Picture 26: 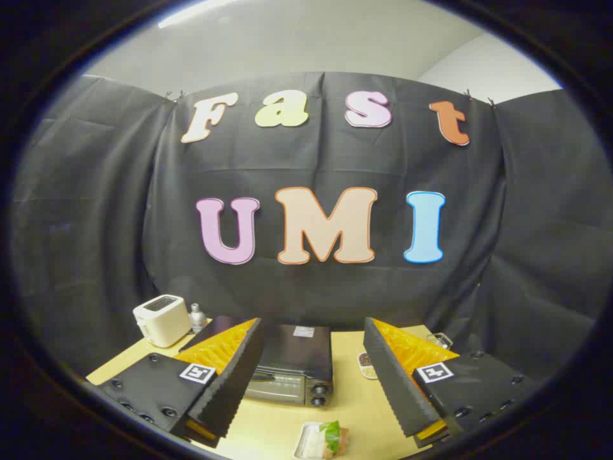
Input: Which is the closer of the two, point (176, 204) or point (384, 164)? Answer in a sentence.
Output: Weighing point (176, 204) against point (384, 164) for camera distance, the nearer is point (384, 164).
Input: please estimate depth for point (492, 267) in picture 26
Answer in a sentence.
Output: The photo places point (492, 267) in picture 26 at a depth of 64.5cm.
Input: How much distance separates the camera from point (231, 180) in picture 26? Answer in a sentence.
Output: The camera's distance to point (231, 180) in picture 26 comes out to 78.9cm.
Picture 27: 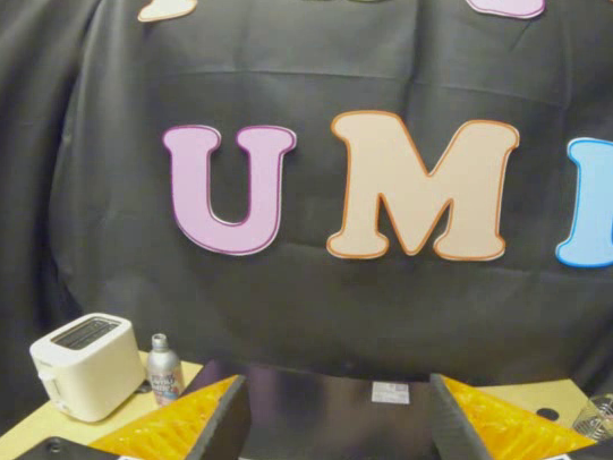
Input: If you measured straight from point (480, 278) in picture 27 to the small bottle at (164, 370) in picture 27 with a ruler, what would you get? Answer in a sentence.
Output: A string stretched from point (480, 278) in picture 27 to the small bottle at (164, 370) in picture 27 would measure 63.0cm.
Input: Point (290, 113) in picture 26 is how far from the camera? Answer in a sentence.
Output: Point (290, 113) in picture 26 sits 74.1cm from the camera.
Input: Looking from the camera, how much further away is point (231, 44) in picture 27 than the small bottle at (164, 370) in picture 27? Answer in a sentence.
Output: Behind the small bottle at (164, 370) in picture 27, at a greater camera distance, sits point (231, 44) in picture 27, by 11.4cm.
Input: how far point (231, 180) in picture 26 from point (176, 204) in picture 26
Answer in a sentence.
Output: Going straight from point (231, 180) in picture 26 to point (176, 204) in picture 26 covers 32.2cm.
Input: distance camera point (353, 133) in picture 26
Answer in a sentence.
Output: Relative to the camera, point (353, 133) in picture 26 sits at a depth of 71.2cm.
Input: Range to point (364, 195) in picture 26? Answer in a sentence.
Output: Point (364, 195) in picture 26 lies at roughly 71.4cm from the camera.
